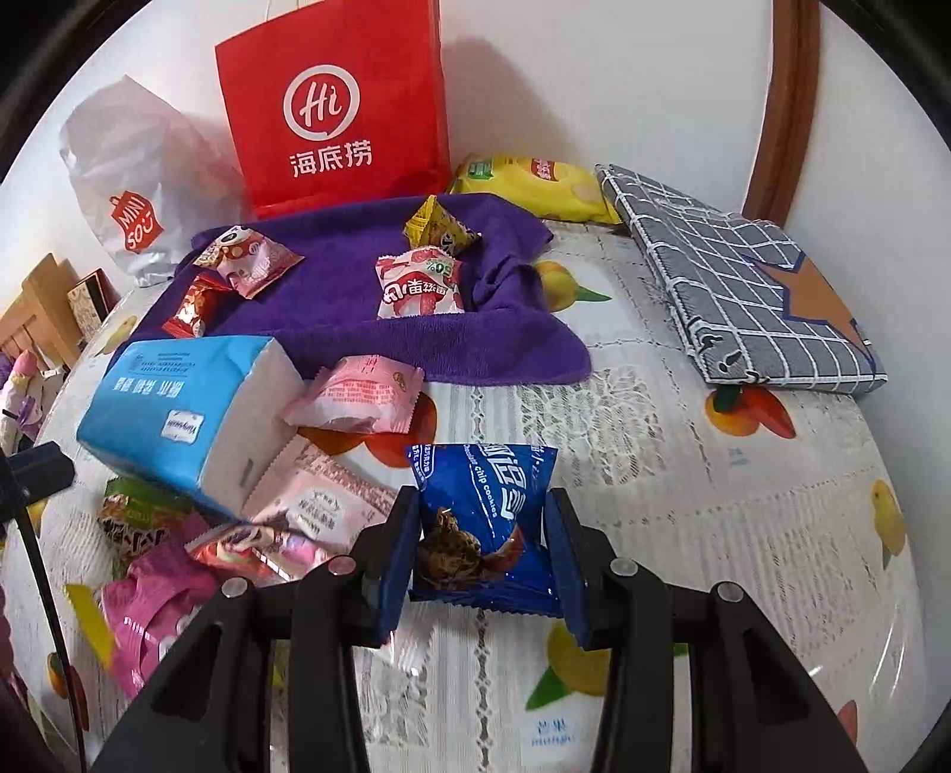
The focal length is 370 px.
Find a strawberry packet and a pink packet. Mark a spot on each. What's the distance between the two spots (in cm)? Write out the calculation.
Strawberry packet: at (419, 286), depth ~ 22.6 cm
Pink packet: at (357, 396), depth ~ 17.9 cm
Gap across the image ~ 7.6 cm
Depth gap = 22.6 - 17.9 = 4.7 cm
Total distance = sqrt(gap across the image**2 + depth gap**2) = sqrt(7.6**2 + 4.7**2) = 8.9 cm
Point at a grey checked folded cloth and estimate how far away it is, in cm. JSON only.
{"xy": [737, 280], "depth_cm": 26.5}
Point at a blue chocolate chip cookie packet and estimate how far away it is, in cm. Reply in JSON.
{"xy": [485, 518], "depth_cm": 10.4}
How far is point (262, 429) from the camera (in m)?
0.157
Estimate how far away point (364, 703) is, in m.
0.106
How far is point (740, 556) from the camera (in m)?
0.141
